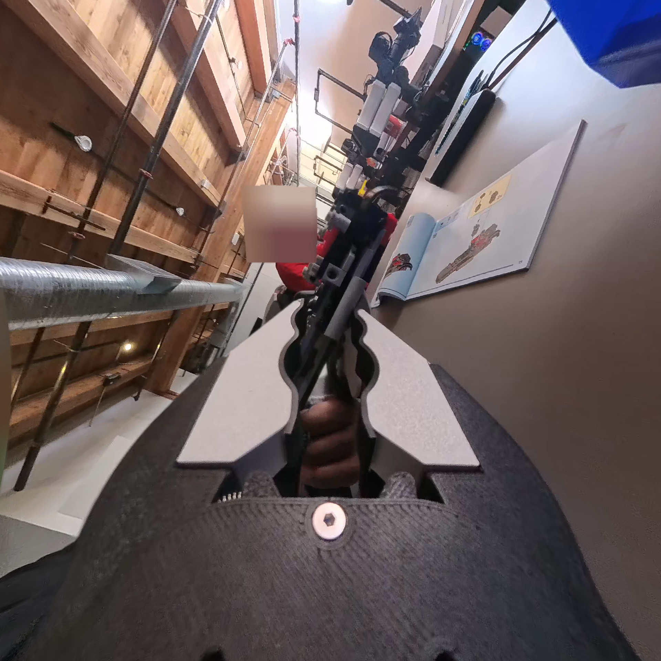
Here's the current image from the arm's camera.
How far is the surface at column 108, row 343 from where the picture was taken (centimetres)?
Around 448.4 centimetres.
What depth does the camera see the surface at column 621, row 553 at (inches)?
Depth: 3.9 inches.
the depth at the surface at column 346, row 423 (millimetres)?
222 millimetres from the camera.
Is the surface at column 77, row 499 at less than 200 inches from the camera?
yes
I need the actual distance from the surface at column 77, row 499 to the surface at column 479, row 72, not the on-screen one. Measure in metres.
4.853 metres
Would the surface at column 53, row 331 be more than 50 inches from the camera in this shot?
yes
